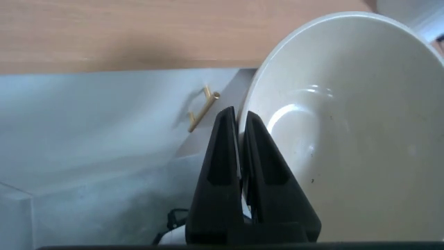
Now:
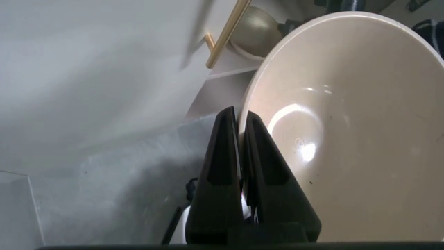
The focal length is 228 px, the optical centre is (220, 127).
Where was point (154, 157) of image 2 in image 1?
[143, 187]
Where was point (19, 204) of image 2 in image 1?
[21, 221]
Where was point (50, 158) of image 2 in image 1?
[58, 183]
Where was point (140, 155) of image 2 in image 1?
[131, 185]
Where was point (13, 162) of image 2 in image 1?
[32, 185]
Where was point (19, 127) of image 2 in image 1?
[52, 163]
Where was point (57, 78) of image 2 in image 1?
[91, 138]
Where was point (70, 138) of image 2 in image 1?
[80, 170]
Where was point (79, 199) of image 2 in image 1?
[72, 221]
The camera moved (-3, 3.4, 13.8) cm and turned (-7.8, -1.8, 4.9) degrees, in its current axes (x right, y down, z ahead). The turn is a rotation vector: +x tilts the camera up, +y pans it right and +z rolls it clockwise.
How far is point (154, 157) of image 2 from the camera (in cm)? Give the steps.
Same point in image 1: (143, 187)
Lens distortion: small
Without the rotation = (143, 187) rotated by (7.8, 1.8, -4.9) degrees = (157, 160)
Shift in x = 157 − 154 = 3 px, too small to triangulate
Depth ≈ 76.2 cm
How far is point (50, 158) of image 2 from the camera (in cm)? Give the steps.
Same point in image 1: (58, 183)
Lens distortion: small
Without the rotation = (58, 183) rotated by (7.8, 1.8, -4.9) degrees = (76, 163)
Shift in x = 76 − 50 = 26 px
Pixels from centre = 76 − 220 = -144 px
Depth = (focal length × move right − pixels from centre × move ahead) / shift = (228 × (-3) − (-144) × 13.8) / 26 = (-684 − (-1987.2)) / 26 = 1303.2 / 26 = 50.1 cm
